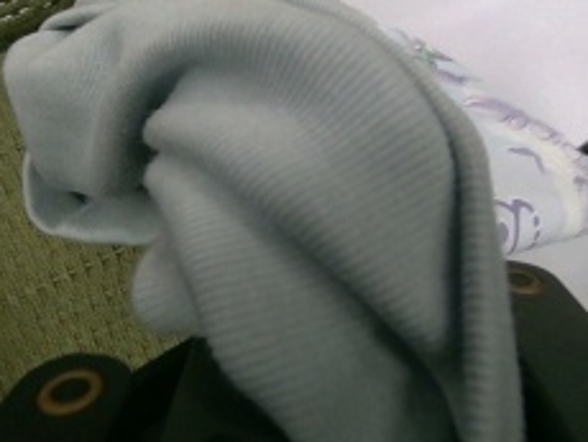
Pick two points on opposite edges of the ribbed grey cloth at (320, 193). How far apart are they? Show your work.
Actual span ≈ 4.1 cm
Edges: (199, 332), (424, 75)
Span in the image = √((424 − 199)² + (332 − 75)²) = 342 px
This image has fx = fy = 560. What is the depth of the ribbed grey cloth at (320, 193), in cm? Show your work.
Distance = focal length × actual span ÷ span in the image = 560 × 4.1 ÷ 342 = 6.7 cm
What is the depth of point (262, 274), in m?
0.065
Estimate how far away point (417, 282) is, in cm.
6.4
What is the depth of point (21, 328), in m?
0.384
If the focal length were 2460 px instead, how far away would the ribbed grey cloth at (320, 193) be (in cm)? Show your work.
Distance = focal length × actual span ÷ span in the image = 2460 × 4.1 ÷ 342 = 29.5 cm
